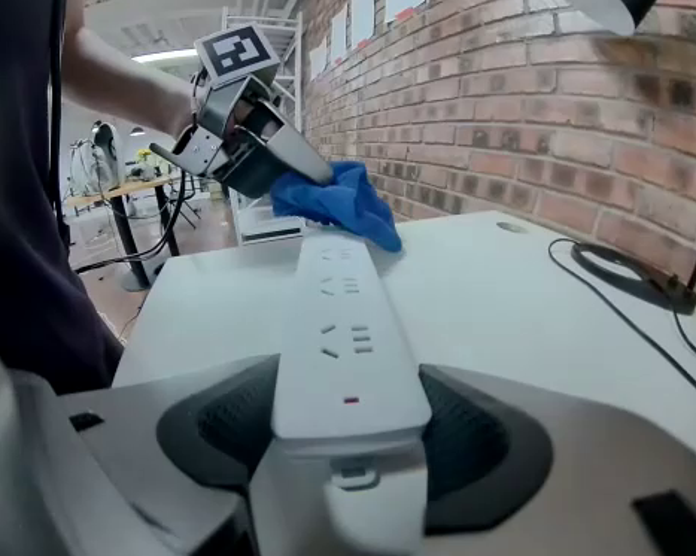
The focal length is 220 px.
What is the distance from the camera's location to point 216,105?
0.131 m

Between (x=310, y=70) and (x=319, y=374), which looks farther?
(x=310, y=70)

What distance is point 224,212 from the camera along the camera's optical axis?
2.917 meters

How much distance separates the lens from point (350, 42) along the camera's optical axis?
0.695 meters

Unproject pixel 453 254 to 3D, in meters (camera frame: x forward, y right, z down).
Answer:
(0.249, 0.125, -0.026)

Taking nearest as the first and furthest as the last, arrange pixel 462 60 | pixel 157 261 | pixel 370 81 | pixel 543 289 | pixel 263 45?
pixel 263 45
pixel 543 289
pixel 462 60
pixel 370 81
pixel 157 261

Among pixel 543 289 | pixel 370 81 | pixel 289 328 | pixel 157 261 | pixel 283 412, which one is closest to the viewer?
pixel 283 412

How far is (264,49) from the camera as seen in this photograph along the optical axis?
0.426 ft

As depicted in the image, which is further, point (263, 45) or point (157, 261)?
point (157, 261)

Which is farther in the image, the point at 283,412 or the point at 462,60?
the point at 462,60

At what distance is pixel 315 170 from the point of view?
20.0 cm

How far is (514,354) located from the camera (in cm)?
12.7

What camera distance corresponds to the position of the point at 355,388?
0.274 feet

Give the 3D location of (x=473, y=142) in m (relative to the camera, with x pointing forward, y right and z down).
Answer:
(0.432, 0.300, -0.315)

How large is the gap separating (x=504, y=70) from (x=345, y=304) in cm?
57.6

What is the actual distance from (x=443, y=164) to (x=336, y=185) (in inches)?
18.39

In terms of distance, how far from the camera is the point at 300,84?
1.346 metres

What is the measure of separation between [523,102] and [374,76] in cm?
61.1

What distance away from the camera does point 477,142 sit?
1.384 feet

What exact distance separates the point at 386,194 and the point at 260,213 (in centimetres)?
157.5

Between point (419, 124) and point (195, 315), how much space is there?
0.714 metres

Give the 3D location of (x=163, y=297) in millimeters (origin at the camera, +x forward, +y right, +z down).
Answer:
(163, -158, 21)

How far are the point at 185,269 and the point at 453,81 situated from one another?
681 millimetres
